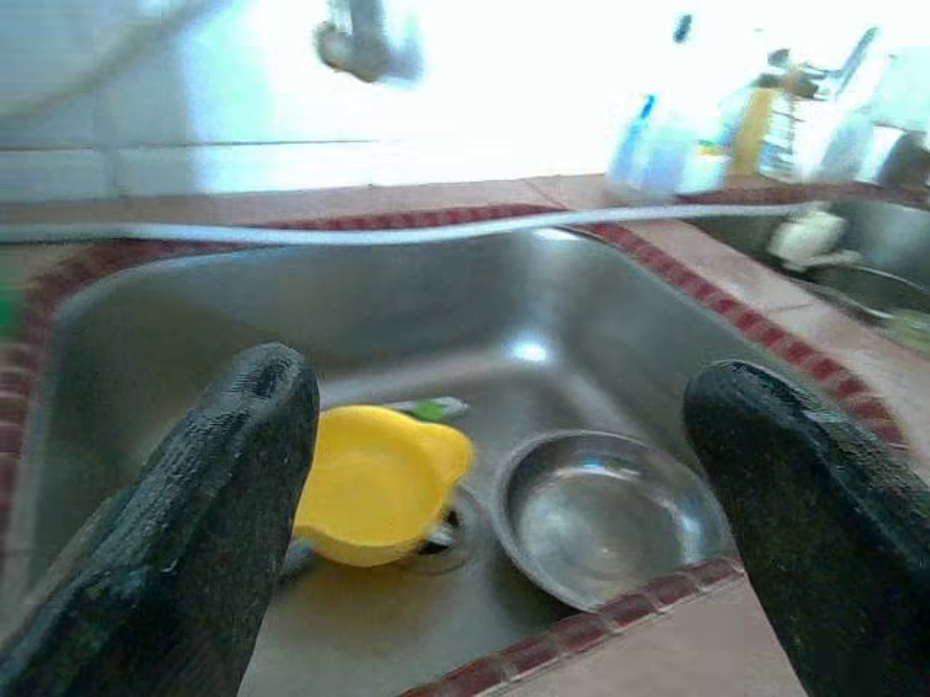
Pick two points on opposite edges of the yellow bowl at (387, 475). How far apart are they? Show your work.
Physical size: about 10.5 cm
Endpoints: (365, 567), (403, 412)
Size in pixels = sqrt((403 - 365)^2 + (567 - 412)^2) = 160 px
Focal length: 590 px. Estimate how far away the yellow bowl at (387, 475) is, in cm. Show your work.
Depth = focal length * physical size / size in pixels = 590 * 10.5 / 160 = 38.7 cm
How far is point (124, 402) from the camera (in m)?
0.36
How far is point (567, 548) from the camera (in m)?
0.41
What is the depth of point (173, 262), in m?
0.38
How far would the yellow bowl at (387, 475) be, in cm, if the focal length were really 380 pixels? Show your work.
Depth = focal length * physical size / size in pixels = 380 * 10.5 / 160 = 24.9 cm
